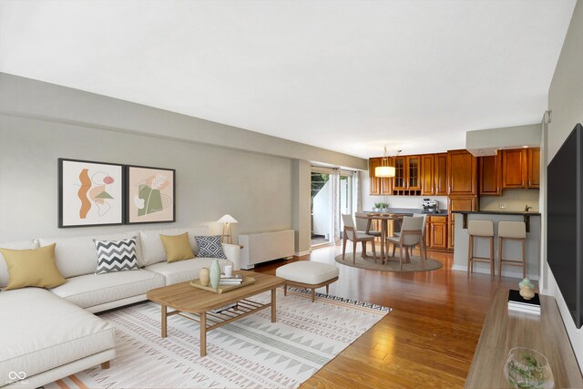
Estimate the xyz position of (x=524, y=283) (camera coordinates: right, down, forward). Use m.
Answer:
(1.79, 0.68, 2.46)

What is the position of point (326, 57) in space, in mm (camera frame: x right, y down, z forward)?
(292, -1139, 2678)

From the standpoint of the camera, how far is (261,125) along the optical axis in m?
5.11

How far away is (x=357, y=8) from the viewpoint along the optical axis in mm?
1973

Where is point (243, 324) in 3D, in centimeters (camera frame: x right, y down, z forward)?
(-49, 133, 327)

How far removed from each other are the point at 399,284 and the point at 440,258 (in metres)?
2.67

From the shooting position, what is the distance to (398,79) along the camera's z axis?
10.3 feet

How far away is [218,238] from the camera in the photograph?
4832mm

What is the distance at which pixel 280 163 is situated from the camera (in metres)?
6.86

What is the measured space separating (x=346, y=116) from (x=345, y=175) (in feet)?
15.5

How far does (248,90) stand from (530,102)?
3360 millimetres

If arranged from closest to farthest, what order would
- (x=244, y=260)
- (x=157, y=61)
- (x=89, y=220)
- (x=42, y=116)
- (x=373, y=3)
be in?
(x=373, y=3) < (x=157, y=61) < (x=42, y=116) < (x=89, y=220) < (x=244, y=260)

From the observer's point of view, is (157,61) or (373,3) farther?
(157,61)

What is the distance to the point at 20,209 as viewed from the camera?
3.40m

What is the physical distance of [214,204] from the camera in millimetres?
5445

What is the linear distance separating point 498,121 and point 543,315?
355 cm

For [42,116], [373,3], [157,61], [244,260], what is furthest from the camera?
[244,260]

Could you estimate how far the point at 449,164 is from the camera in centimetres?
775

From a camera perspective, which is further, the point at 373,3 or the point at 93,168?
the point at 93,168

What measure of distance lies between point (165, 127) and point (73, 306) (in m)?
2.50

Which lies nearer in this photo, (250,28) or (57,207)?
(250,28)

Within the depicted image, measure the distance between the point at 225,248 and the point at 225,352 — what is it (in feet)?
7.14

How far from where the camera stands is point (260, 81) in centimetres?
322
